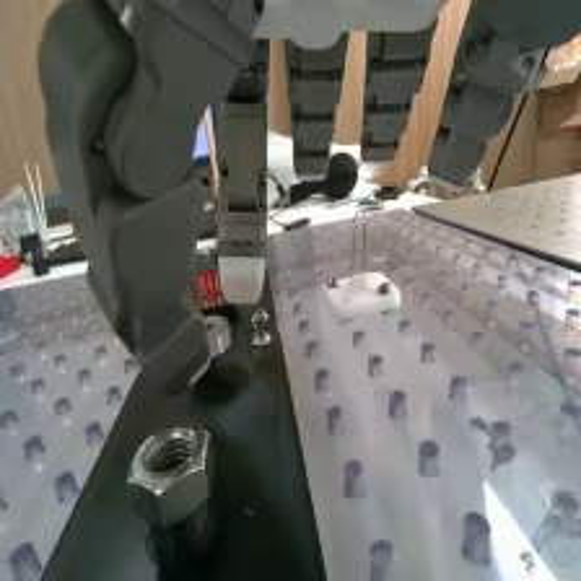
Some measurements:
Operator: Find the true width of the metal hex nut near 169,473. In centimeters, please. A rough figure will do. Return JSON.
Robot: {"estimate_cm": 2}
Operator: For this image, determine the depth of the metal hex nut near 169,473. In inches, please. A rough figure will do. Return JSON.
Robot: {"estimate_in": 3}
